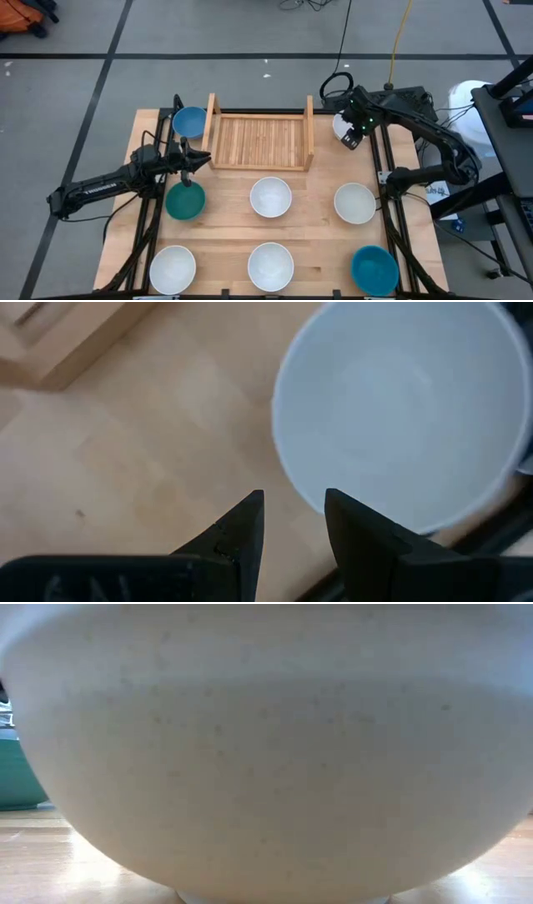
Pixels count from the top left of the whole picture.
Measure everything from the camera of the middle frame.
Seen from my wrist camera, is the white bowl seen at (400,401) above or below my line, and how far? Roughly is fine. 19 mm up.
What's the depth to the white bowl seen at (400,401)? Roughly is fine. 215 mm.
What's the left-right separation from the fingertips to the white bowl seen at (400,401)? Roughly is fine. 96 mm right.
